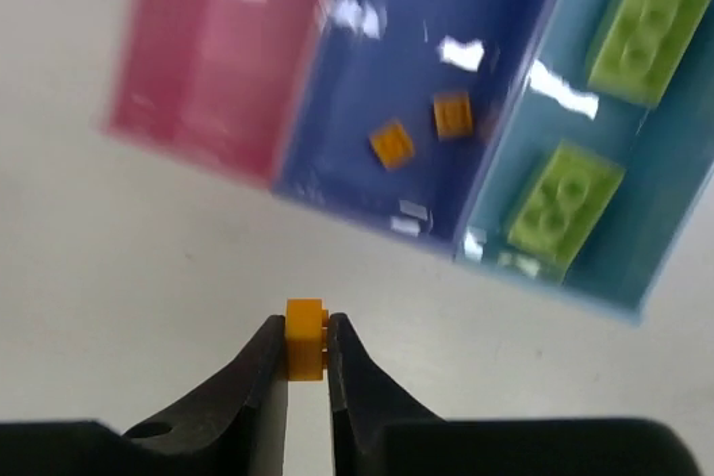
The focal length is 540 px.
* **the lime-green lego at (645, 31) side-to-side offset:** Right: 14.0 cm
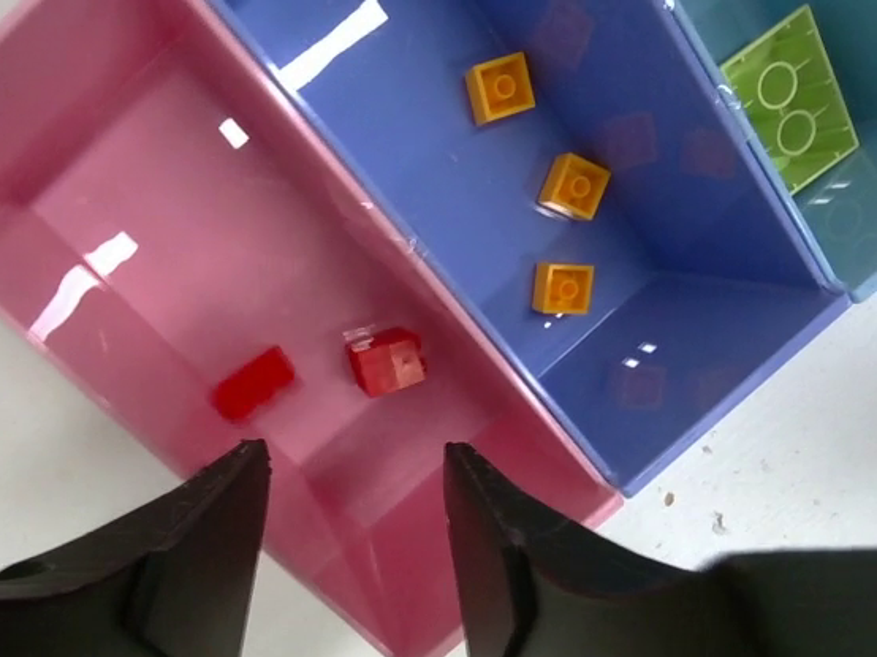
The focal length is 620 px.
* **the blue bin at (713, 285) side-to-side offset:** Right: 11.2 cm
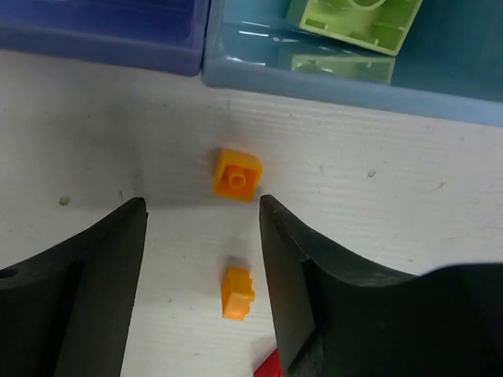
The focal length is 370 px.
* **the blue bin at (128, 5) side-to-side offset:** Left: 2.3 cm
